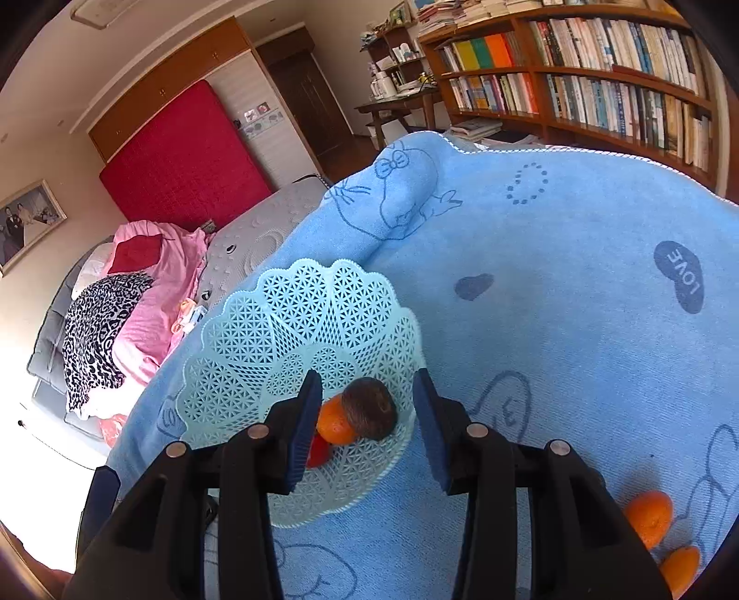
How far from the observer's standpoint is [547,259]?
8.46 inches

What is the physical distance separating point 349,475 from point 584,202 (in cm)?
33.2

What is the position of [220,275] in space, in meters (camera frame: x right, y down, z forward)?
(-0.842, -0.164, 1.479)

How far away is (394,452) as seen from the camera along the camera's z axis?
0.450ft

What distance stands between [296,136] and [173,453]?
3.744 m

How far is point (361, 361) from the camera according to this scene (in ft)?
0.764

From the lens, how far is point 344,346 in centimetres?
24.7

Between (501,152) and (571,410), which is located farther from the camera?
(501,152)

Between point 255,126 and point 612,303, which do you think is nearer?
point 612,303

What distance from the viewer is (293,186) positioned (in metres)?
2.174

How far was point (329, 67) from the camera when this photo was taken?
11.643 ft

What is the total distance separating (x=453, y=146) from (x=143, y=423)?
1.848 ft

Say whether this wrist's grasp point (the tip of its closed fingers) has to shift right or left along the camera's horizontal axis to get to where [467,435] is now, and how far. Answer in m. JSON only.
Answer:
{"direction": "right", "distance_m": 0.028}

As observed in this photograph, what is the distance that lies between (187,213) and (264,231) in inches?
71.47

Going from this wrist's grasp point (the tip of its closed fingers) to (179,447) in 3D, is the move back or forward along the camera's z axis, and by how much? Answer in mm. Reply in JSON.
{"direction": "back", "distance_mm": 65}

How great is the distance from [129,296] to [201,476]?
1.634 meters

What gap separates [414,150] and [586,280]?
0.249 m

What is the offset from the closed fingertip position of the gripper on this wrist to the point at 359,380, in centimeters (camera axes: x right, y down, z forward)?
(-0.6, 1.2, 4.8)

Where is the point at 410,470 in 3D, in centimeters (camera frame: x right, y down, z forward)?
(2.9, 10.9, 16.2)

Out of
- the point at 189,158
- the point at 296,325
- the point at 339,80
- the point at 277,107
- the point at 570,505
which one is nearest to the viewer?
the point at 570,505

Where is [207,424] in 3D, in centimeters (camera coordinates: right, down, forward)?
(-14.4, 10.8, 21.0)

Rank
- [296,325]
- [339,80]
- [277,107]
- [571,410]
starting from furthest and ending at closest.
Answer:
[339,80], [277,107], [296,325], [571,410]

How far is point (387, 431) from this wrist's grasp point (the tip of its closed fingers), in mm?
52

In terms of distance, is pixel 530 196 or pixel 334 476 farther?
pixel 530 196

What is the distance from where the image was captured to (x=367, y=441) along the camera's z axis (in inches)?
6.91

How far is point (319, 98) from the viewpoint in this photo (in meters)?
4.333

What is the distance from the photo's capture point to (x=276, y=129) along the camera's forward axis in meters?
2.905
